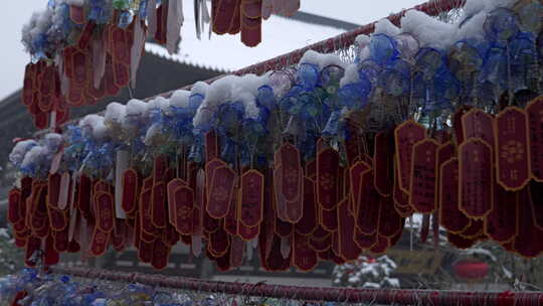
The object referred to as the hanging prayer tablet at pixel (512, 149) is roughly 12 cm long.
The true width of the hanging prayer tablet at pixel (512, 149) is 5 cm.
The hanging prayer tablet at pixel (512, 149) sits 146 cm from the camera.
